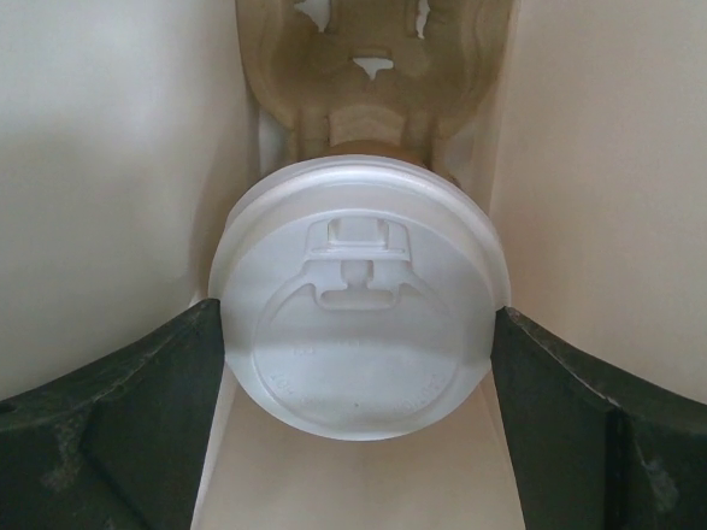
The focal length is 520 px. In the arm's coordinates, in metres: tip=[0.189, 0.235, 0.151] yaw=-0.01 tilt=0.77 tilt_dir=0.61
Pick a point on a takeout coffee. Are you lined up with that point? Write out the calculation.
Takeout coffee: at (358, 313)
Going straight down, the gripper lands at: (357, 310)
Gap right in the picture ≈ -0.005 m
Gap up in the picture ≈ 0.005 m
Picture right, in the arm's axes = (cos(yaw), sin(yaw)) = (cos(-0.01), sin(-0.01)) = (1.000, -0.010)
Picture up, in the arm's axes = (-sin(yaw), cos(yaw)) = (0.010, 1.000)
Move = gap right × picture right + gap up × picture up = -0.005 × (1.000, -0.010) + 0.005 × (0.010, 1.000) = (-0.005, 0.005) m
Target = tip + move = (0.189, 0.235) + (-0.005, 0.005) = (0.184, 0.240) m
Length of the move = √((-0.005)² + 0.005²) = 0.007 m
Lined up (within 0.02 m)? 0.007 < 0.02, so yes
